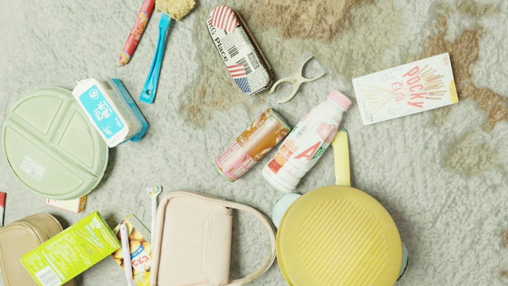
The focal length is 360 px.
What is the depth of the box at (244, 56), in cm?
63.0
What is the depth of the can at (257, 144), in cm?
66.1
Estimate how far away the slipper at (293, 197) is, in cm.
65.2
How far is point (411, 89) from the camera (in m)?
0.607
